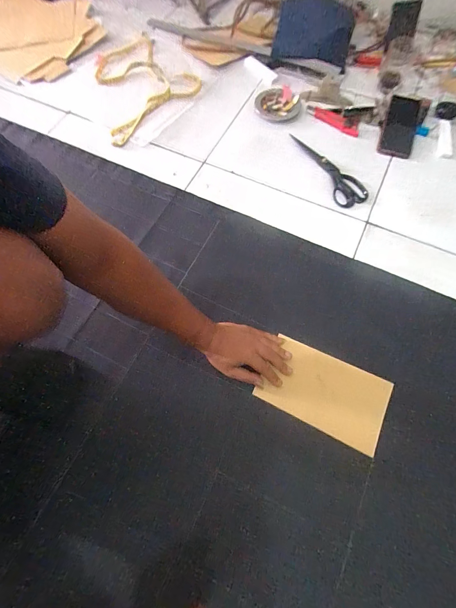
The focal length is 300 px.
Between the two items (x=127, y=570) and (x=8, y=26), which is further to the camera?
(x=8, y=26)

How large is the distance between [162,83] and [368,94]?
55.5cm

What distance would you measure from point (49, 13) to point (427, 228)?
3.972ft

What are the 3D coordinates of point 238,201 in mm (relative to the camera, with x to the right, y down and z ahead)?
(25, -240, 693)

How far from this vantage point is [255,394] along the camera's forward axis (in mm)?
507

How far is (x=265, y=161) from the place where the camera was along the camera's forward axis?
27.83 inches

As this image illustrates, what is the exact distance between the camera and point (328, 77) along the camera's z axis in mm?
776

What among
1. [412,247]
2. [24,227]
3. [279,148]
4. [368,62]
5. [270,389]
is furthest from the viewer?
[368,62]

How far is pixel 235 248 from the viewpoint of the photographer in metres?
0.632

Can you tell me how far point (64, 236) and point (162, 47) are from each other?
0.864 m

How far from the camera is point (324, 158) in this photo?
689 millimetres

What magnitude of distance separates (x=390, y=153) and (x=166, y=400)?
0.756 metres

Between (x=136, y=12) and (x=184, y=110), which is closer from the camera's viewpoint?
(x=184, y=110)

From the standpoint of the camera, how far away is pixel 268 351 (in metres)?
0.508

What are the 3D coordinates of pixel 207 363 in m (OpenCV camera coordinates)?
(-0.034, 0.100, 0.497)

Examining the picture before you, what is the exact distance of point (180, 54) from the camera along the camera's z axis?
2.728 feet

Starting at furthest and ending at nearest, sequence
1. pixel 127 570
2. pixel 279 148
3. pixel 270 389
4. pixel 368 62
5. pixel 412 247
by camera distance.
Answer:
1. pixel 368 62
2. pixel 279 148
3. pixel 412 247
4. pixel 270 389
5. pixel 127 570

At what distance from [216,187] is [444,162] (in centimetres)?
53.5

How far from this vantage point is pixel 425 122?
739 mm

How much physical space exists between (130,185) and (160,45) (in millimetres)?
521

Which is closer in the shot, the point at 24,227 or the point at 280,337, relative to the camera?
the point at 24,227

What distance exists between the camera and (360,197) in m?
0.656

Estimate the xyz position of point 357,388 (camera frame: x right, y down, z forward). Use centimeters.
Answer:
(21.9, 14.3, 49.9)
